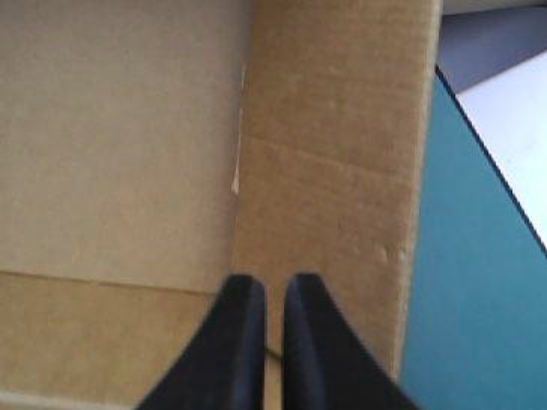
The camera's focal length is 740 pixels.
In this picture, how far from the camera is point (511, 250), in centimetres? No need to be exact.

37 centimetres

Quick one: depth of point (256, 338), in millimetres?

101 millimetres

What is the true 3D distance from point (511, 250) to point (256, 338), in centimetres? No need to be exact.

29 centimetres

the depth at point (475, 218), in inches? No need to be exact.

15 inches

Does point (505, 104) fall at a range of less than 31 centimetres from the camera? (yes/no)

no

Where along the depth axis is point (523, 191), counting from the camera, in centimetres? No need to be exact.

48 centimetres

